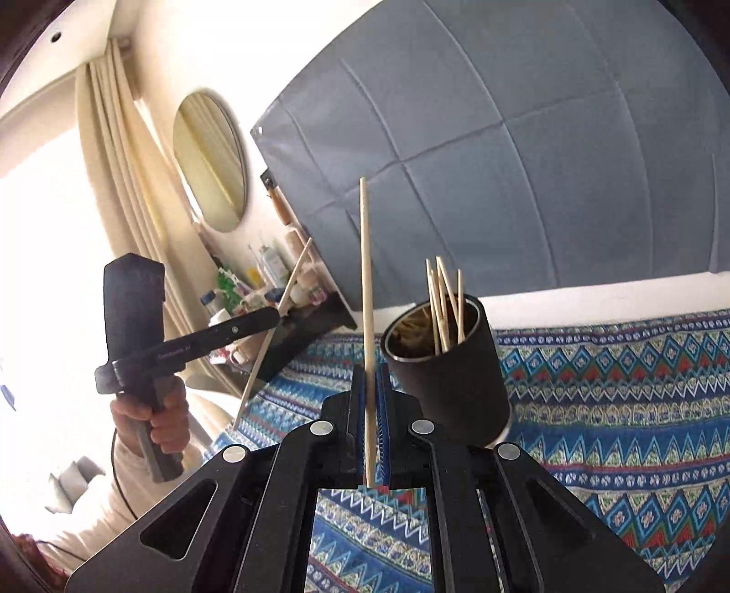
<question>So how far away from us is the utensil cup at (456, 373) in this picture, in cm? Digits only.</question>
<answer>22.7</answer>
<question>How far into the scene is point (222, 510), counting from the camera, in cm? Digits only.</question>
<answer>4.4</answer>
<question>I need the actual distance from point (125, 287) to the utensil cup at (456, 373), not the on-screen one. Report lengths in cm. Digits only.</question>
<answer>28.4</answer>
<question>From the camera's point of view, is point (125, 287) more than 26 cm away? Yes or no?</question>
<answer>No.</answer>
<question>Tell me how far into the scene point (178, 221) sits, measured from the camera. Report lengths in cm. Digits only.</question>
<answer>104.2</answer>
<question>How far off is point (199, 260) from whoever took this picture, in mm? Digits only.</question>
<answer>1097</answer>
